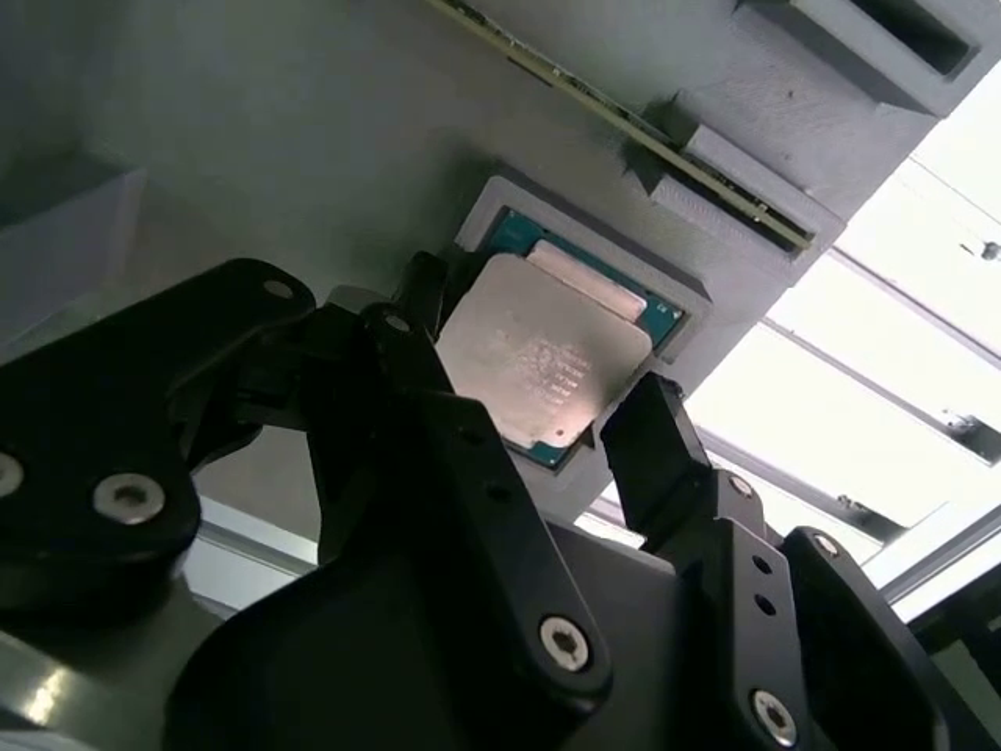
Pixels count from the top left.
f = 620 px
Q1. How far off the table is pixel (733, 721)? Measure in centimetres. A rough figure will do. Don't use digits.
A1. ten centimetres

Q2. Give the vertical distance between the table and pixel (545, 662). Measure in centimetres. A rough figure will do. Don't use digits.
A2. ten centimetres

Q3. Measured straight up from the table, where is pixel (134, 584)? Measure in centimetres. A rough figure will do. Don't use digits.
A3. ten centimetres

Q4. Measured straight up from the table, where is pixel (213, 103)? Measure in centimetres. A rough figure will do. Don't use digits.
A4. zero centimetres

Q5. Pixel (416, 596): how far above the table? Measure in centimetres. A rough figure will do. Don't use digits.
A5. nine centimetres

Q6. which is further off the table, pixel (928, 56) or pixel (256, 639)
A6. pixel (256, 639)

